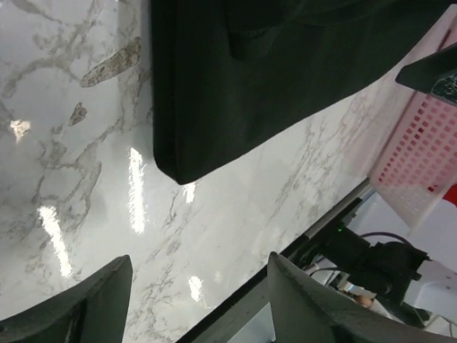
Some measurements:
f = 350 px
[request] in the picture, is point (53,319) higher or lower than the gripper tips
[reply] Lower.
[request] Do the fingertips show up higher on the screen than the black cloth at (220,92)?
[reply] No.
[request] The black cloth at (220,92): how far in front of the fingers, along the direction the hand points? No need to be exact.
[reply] 4 cm.
